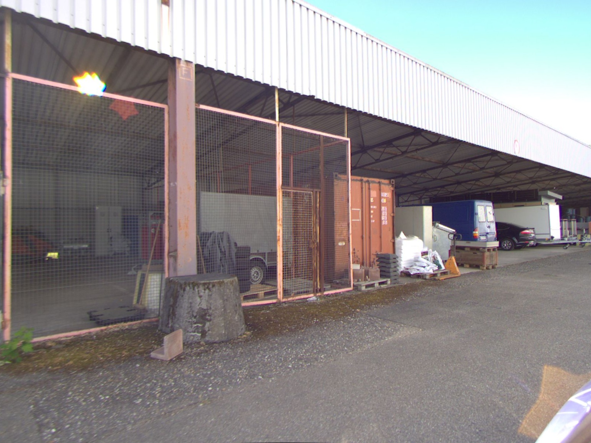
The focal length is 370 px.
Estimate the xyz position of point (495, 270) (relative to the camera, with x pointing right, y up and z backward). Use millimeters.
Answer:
(5878, -1396, -10953)

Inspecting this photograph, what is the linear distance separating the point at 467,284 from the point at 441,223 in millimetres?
6848

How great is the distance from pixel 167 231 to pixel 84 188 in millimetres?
14177

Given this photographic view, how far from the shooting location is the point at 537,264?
12632 millimetres

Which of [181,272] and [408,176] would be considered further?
[408,176]

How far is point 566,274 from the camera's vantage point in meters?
10.2

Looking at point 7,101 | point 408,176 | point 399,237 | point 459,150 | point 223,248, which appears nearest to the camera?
point 7,101

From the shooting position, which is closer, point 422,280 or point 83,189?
point 422,280

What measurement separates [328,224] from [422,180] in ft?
72.3

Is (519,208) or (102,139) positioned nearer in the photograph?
(102,139)

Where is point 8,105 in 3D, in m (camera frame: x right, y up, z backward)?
(-3.45, 1.35, -4.31)

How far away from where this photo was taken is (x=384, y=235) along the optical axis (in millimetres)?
10009

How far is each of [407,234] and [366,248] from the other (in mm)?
3035

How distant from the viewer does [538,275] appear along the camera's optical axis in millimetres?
10131

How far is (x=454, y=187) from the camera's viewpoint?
3388cm

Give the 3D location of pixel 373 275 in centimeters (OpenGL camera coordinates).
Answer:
(180, -121, -852)

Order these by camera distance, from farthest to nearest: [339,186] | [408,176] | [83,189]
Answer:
[408,176], [83,189], [339,186]

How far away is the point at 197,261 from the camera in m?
6.53

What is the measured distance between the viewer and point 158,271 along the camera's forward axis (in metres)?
5.71

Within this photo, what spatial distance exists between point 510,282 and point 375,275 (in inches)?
134

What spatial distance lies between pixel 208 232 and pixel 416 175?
74.0 feet

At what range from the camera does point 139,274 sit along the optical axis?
5962 mm

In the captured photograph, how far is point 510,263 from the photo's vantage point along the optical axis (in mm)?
12875
